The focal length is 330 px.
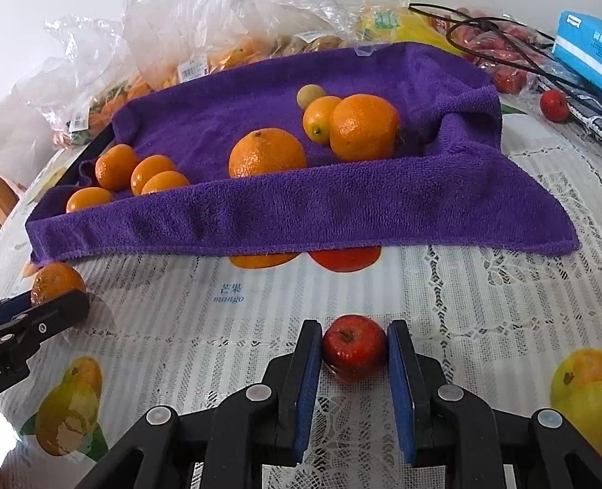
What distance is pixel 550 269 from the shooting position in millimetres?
118

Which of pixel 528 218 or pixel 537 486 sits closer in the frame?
pixel 537 486

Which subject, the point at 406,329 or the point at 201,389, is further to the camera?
the point at 201,389

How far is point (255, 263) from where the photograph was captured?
0.166 metres

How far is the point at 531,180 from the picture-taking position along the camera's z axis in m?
0.123

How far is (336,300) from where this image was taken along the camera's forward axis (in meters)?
0.140

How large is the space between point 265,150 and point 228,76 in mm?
196

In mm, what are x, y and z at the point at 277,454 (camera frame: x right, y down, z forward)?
(-7, 49, 66)

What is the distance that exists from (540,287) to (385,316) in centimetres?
7.1

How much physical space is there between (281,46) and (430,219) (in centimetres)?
30.5

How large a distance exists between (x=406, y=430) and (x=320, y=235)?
101mm

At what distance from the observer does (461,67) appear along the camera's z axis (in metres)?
0.223

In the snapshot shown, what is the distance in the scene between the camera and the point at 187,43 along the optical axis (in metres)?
0.332

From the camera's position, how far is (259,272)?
0.161m

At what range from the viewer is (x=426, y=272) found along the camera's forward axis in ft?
0.448

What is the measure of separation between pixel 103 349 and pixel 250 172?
0.126 m

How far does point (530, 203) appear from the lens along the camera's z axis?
4.82 inches

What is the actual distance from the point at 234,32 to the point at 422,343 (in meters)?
0.376

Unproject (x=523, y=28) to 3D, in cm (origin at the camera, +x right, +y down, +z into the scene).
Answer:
(23.3, -24.5, 24.2)

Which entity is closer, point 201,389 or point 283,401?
point 283,401

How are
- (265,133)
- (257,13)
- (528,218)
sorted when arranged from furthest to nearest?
(257,13) → (265,133) → (528,218)

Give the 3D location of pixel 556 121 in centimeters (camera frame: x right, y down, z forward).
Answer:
(20.0, -10.1, 19.1)

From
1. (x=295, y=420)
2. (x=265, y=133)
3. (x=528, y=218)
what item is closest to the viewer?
(x=295, y=420)
